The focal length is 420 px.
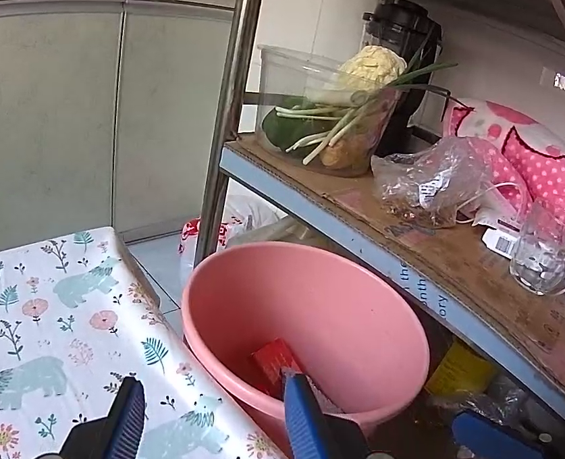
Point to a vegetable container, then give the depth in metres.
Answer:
(329,115), 0.557 metres

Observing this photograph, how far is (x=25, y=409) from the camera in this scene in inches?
8.26

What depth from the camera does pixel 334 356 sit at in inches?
18.44

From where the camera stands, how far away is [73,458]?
0.07 meters

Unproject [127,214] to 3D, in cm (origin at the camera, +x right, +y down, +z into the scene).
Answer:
(-44.0, -4.8, 113.4)

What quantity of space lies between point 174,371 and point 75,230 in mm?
908

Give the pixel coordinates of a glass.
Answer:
[545, 250]

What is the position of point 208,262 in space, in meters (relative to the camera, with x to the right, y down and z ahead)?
(-0.067, 0.030, 0.375)

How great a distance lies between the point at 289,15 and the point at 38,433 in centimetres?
107.0

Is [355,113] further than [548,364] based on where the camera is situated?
Yes

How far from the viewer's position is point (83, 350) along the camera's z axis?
0.877 ft

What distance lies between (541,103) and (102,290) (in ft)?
2.45

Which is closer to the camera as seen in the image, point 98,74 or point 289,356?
point 289,356

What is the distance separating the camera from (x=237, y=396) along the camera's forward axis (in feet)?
0.86

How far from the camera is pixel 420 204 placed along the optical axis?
480 millimetres

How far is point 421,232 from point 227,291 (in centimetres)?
24.5

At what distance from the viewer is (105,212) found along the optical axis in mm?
1080

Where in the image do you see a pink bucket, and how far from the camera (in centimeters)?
[362,324], 43.8 centimeters

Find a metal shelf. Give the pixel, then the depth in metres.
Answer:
[477, 256], 0.470 metres

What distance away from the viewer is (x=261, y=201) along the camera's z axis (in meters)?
1.19

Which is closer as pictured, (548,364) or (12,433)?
(12,433)
